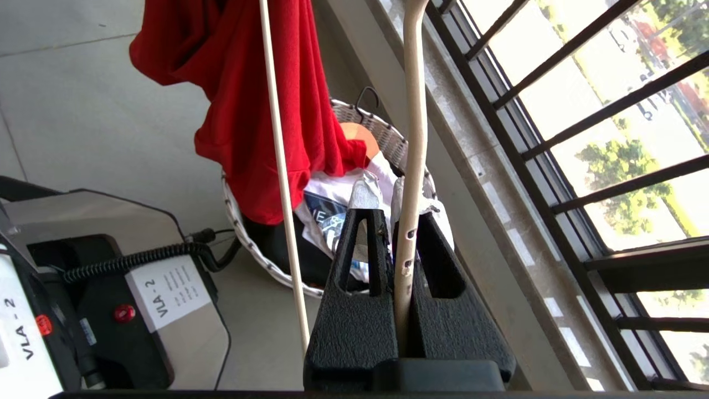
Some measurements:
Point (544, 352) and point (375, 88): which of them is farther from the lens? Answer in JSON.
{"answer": "point (375, 88)"}
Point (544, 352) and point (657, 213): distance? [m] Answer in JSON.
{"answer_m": 0.380}
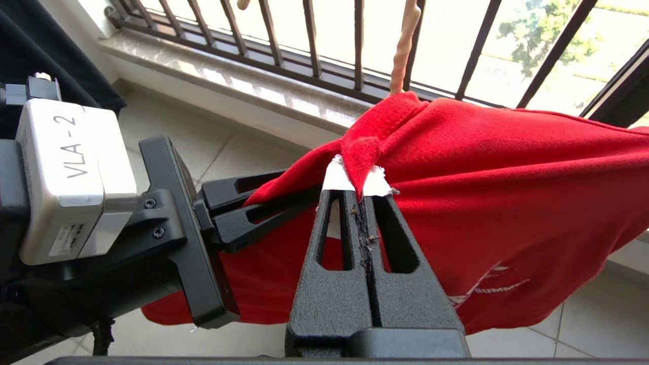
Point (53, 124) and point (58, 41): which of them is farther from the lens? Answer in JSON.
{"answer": "point (58, 41)"}
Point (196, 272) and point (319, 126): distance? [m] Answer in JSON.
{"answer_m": 0.849}
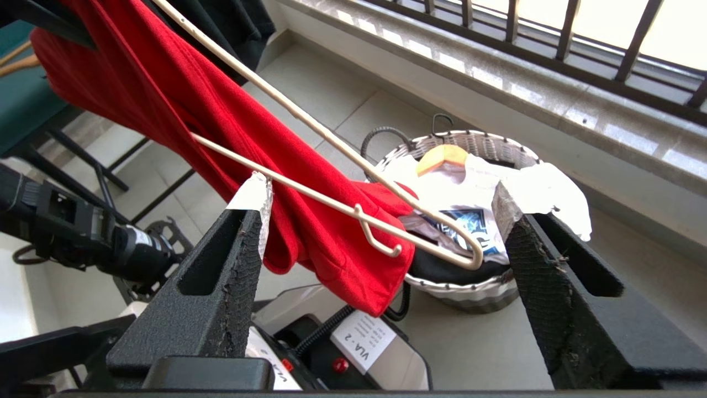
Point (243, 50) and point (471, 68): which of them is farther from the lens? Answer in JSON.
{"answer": "point (471, 68)"}
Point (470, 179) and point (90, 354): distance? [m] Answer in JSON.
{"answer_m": 0.649}
